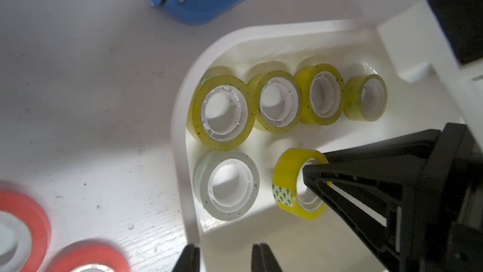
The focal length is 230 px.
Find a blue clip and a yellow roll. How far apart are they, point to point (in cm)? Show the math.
Blue clip: pixel (191, 4), depth ≈ 14.3 cm
Yellow roll: pixel (319, 80), depth ≈ 18.6 cm
Gap in the image plane ≈ 10.3 cm
Depth gap = 18.6 - 14.3 = 4.3 cm
Total distance = sqrt(gap in the image plane^2 + depth gap^2) = sqrt(10.3^2 + 4.3^2) = 11.2 cm
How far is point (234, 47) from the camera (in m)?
0.113
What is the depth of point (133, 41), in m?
0.149
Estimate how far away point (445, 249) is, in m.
0.097
